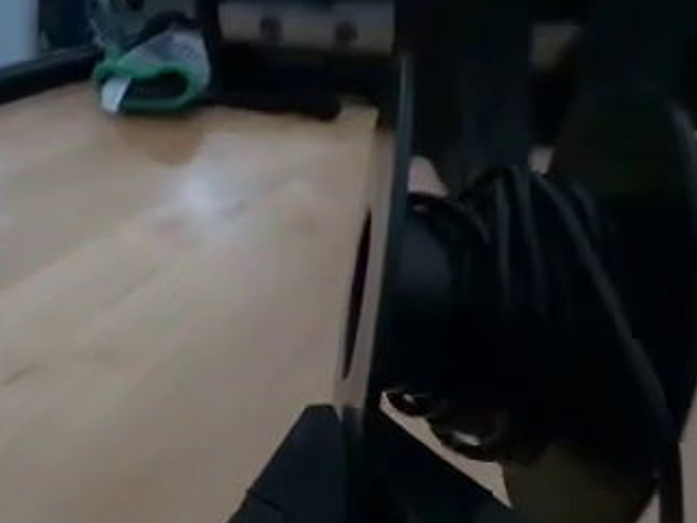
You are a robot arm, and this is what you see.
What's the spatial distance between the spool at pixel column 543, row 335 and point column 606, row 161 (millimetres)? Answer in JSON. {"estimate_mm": 34}
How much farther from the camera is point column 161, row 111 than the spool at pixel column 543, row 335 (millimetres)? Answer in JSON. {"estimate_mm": 399}
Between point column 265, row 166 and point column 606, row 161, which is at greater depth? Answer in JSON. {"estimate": "point column 265, row 166"}
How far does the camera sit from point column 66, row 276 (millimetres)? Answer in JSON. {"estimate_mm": 316}
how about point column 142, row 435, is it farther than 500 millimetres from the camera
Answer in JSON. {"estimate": false}
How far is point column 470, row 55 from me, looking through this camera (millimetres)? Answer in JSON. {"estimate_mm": 161}
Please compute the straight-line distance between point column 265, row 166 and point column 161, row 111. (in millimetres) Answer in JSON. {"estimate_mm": 101}
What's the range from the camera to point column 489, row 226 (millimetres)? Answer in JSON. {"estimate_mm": 114}
